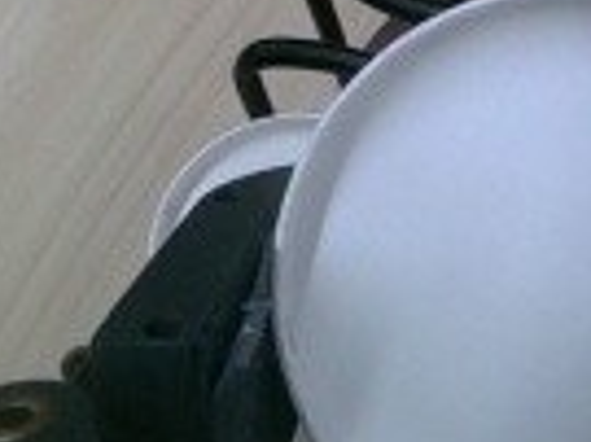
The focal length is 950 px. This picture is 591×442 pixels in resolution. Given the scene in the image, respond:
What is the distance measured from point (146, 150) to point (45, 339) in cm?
7.2

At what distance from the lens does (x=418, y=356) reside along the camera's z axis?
0.09m

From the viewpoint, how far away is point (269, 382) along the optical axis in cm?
8.6

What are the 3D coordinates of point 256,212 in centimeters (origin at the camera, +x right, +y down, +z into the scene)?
(-0.3, -0.1, 9.3)

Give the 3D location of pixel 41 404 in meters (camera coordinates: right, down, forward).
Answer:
(-0.018, 0.013, 0.073)

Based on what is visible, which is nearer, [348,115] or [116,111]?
[348,115]

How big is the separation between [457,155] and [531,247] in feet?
0.04

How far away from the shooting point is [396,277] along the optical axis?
3.39 inches

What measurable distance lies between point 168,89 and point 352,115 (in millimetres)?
279

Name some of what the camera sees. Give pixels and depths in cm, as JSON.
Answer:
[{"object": "white paper cup", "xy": [588, 308], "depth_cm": 8.2}]

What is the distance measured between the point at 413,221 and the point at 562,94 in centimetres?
1.8

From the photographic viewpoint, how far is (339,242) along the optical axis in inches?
3.44

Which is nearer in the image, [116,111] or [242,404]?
[242,404]

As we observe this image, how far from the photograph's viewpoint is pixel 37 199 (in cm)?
35.0

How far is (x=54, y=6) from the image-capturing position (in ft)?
1.25

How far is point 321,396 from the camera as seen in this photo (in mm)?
87

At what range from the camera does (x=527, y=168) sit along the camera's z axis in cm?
8.2
